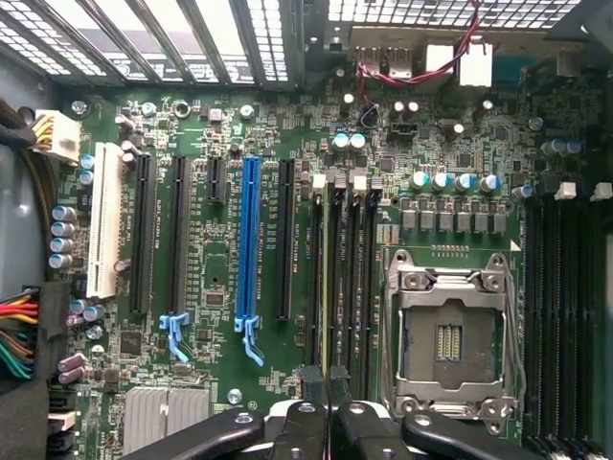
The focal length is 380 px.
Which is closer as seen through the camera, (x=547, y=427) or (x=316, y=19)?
(x=316, y=19)

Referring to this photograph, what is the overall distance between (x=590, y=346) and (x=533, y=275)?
0.171 feet

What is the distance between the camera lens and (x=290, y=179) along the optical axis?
215mm

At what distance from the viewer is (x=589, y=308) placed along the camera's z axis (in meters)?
0.22

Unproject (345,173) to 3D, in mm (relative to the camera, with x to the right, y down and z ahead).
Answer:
(23, -36, 222)

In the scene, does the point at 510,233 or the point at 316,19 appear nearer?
the point at 316,19

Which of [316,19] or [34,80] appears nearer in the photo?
[316,19]

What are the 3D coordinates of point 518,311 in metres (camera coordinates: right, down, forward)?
(0.124, 0.045, 0.218)

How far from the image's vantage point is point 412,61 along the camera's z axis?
0.695 ft

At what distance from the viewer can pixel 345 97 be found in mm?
211

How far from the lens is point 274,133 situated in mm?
224

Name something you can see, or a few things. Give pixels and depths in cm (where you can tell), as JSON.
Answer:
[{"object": "ram", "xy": [325, 287]}, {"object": "motherboard", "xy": [212, 279], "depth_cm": 22.0}, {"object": "empty CPU socket", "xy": [448, 335], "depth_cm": 21.5}]

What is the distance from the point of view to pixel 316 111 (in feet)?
0.74

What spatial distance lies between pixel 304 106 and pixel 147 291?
142 mm

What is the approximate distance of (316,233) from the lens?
220mm

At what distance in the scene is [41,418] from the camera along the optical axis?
18.9 centimetres

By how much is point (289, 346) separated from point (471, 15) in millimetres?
195

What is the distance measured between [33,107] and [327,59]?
0.17m
